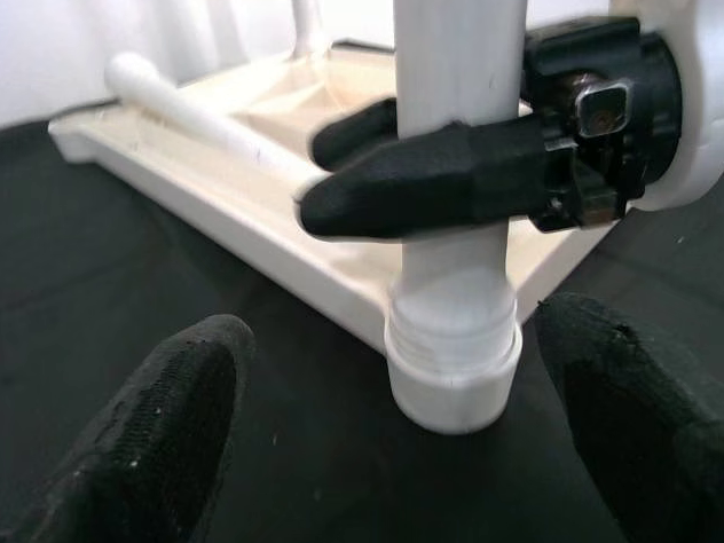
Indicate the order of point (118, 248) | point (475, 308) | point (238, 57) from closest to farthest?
point (475, 308) → point (118, 248) → point (238, 57)

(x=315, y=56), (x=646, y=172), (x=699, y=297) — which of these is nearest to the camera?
(x=646, y=172)

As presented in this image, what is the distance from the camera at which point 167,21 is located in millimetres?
584

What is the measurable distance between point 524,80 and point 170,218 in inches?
10.77

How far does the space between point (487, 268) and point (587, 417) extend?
0.212 feet

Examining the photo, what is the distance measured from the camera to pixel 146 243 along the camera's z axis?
30.0 cm

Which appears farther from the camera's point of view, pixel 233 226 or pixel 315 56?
pixel 315 56

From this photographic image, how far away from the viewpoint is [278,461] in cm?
17.3

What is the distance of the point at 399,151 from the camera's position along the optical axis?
0.342 ft

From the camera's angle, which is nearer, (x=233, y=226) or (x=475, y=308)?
(x=475, y=308)

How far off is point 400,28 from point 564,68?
0.125ft

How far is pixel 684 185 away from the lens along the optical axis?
0.112 m

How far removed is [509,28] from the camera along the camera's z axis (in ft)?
0.327

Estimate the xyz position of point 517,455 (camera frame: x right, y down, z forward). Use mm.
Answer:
(55, 66, 165)

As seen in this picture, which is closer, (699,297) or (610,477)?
(610,477)

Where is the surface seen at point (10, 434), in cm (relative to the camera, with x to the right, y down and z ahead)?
(-14.6, 6.8, 19.4)

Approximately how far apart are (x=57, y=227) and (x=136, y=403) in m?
0.327

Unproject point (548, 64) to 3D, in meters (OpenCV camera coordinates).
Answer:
(0.042, -0.046, 0.103)

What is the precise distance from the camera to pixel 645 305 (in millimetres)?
218

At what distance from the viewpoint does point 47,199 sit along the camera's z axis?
368mm

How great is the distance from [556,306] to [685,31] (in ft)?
0.224

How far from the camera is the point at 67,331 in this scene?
24.1cm

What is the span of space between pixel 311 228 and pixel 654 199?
9.0 cm
